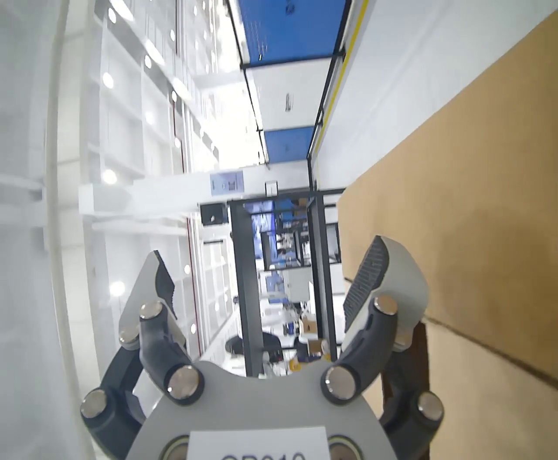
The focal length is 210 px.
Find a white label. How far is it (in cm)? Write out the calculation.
Position in the image: (293, 443)
Endpoints: (188, 443), (327, 443)
Apparent size = 327 − 188 = 139 px
True size ≈ 3.2 cm
Depth = focal length × true size ÷ apparent size = 210 × 3.2 ÷ 139 = 4.8 cm
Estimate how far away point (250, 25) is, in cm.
183.6
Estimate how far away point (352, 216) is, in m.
0.251
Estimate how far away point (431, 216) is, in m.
0.109
